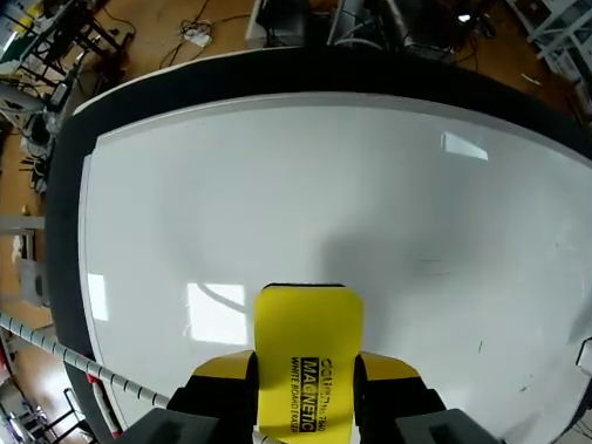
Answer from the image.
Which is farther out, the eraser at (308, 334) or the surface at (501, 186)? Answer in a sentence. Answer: My answer is the surface at (501, 186).
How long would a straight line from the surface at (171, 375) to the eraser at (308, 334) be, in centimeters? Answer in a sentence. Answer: I get 20.0cm.
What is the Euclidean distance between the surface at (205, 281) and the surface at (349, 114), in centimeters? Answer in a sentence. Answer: It comes to 19.2cm.
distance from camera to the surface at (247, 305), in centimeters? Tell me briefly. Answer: Looks like 19.5cm.
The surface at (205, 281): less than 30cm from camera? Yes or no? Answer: yes
